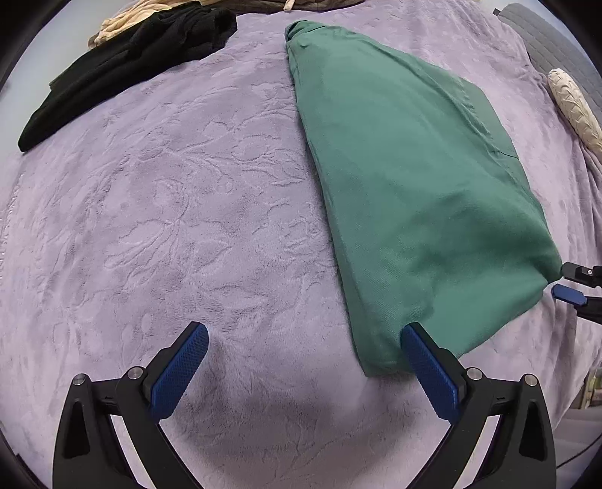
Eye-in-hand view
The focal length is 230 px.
[INFO] depth of the green garment @ column 414, row 180 (millimetres): 132
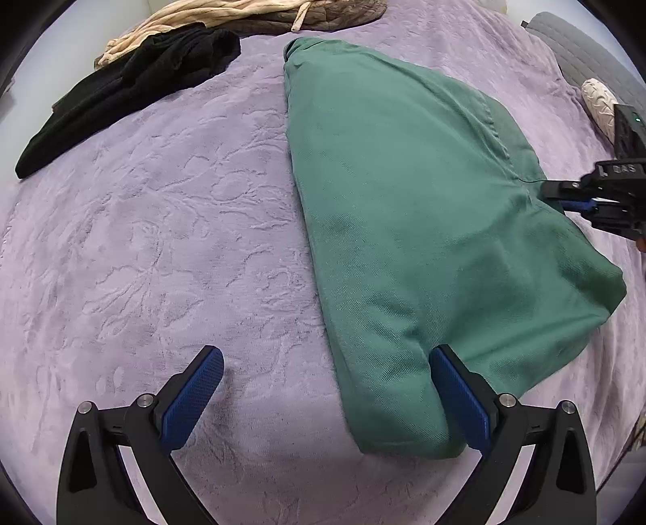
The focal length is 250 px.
[INFO] depth of the green garment @ column 403, row 210 (millimetres): 122
